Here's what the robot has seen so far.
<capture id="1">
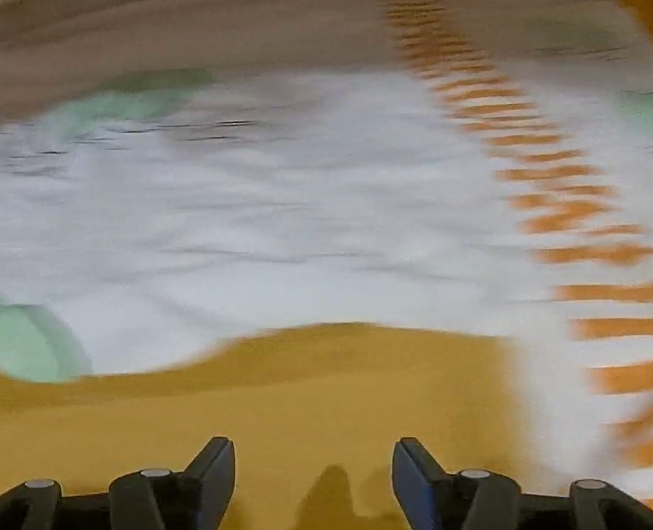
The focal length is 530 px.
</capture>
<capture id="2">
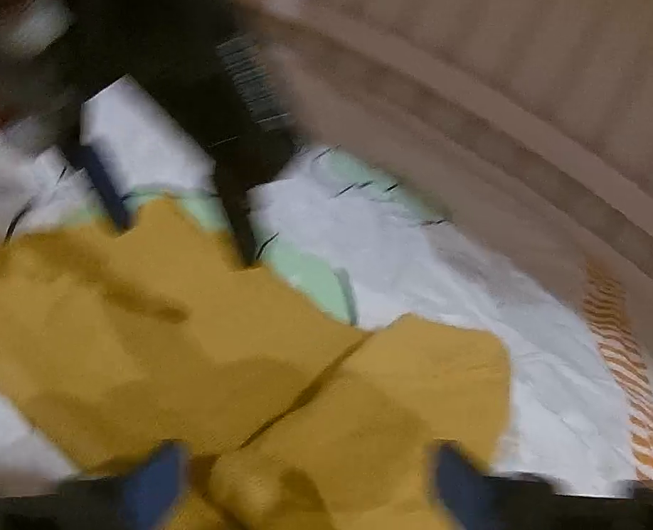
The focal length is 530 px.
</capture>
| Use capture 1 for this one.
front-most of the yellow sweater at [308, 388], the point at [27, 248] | the yellow sweater at [308, 388] |
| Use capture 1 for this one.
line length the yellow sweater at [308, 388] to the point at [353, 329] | 40 mm |
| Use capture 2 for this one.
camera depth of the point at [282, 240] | 410 mm |
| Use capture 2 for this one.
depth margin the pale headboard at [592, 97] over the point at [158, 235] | 576 mm |
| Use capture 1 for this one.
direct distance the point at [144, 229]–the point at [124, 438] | 173 mm |
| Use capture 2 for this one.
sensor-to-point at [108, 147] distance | 440 mm |
